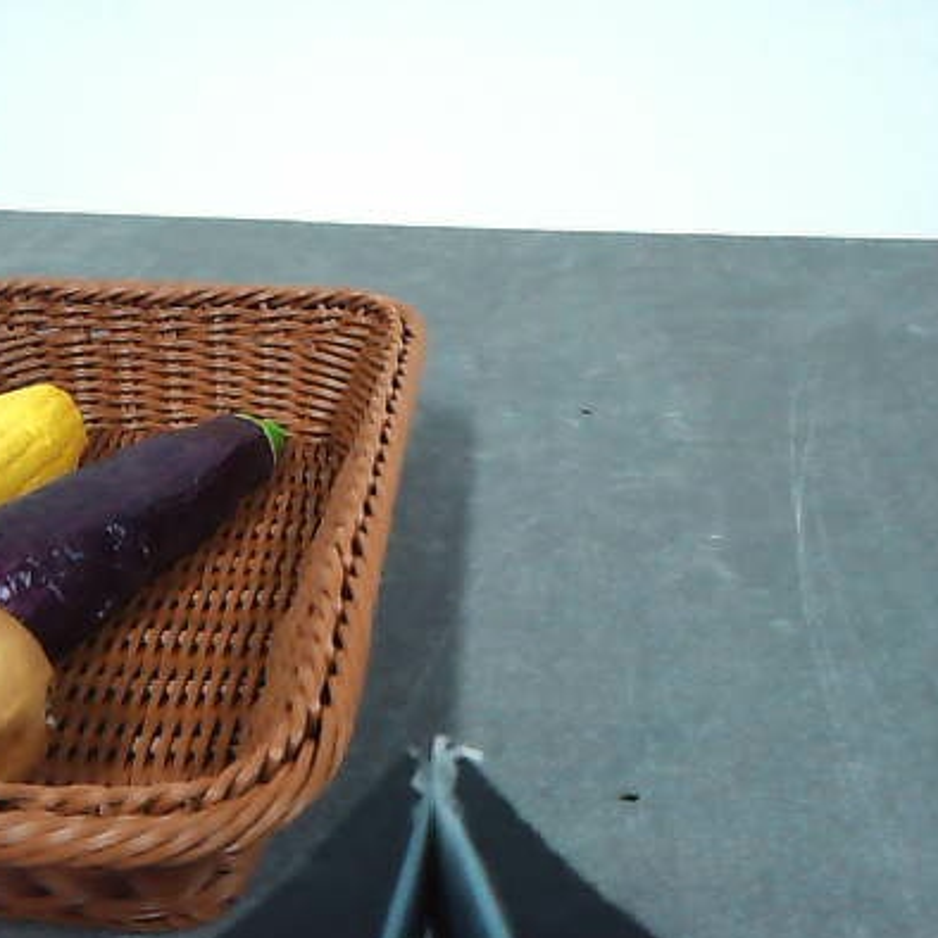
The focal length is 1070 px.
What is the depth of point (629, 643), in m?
0.35
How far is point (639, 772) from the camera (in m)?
0.30
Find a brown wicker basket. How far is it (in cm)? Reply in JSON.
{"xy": [205, 713], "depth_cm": 29.9}
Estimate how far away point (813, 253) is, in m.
0.69
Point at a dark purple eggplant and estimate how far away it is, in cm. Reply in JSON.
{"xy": [70, 548], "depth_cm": 29.8}
